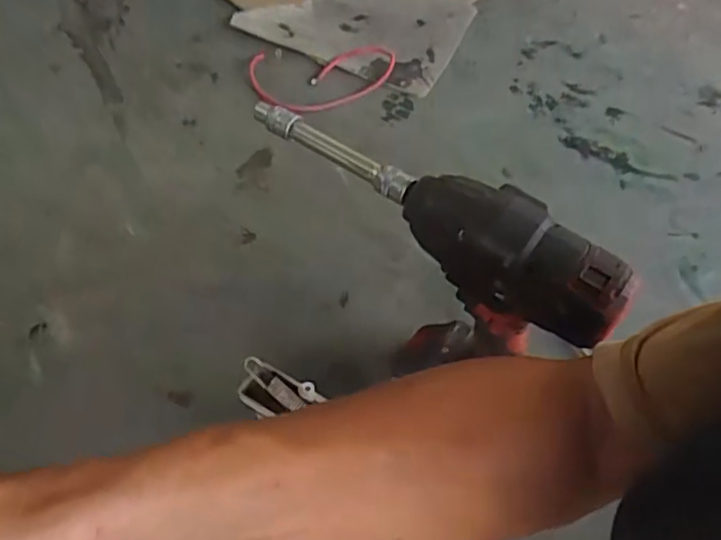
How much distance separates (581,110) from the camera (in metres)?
0.887

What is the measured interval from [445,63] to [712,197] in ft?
1.357

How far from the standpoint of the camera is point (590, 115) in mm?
883

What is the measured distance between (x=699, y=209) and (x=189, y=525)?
30.34 inches

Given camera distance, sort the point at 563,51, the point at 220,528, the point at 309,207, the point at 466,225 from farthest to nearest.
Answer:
1. the point at 563,51
2. the point at 309,207
3. the point at 466,225
4. the point at 220,528

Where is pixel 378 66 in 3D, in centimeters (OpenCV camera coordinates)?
(2.6, -30.4, 92.5)

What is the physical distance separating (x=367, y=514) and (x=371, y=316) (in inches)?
16.89

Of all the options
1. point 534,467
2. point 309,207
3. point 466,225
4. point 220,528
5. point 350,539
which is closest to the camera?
point 220,528

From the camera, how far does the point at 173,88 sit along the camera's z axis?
33.59 inches

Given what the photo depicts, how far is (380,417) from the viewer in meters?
0.255

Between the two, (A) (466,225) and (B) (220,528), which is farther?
(A) (466,225)

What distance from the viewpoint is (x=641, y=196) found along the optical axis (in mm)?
792

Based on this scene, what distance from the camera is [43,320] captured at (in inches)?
24.73

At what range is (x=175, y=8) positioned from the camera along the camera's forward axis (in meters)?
0.967

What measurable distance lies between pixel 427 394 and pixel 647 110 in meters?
0.785

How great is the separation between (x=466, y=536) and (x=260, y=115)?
359 mm

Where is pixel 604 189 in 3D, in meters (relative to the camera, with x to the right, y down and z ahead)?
(0.314, -0.103, 0.798)

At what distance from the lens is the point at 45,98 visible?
0.821 metres

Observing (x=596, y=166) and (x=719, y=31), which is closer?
(x=596, y=166)

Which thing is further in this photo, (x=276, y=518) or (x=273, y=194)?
(x=273, y=194)

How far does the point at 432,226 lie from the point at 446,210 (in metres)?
0.015

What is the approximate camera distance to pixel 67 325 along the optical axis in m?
0.623

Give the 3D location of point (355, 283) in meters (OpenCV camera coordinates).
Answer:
(-0.006, 0.016, 0.695)
